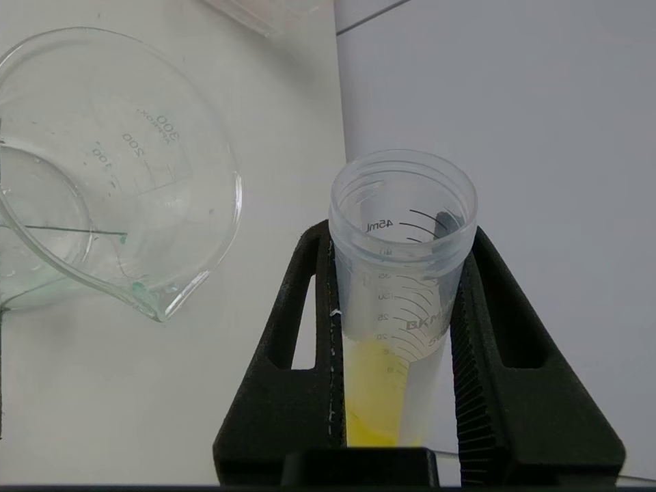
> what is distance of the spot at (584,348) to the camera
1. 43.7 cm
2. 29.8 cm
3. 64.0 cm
2
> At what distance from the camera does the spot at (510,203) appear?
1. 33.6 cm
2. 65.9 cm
1
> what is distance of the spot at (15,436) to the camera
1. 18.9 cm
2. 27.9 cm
1
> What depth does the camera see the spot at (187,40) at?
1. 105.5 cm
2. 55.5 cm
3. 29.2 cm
3
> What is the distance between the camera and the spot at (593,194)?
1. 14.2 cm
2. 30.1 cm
2
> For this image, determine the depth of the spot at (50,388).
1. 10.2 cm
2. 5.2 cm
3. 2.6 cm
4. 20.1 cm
4
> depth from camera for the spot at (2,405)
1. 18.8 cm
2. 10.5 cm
1
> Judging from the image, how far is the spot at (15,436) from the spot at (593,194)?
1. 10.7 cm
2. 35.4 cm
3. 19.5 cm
2
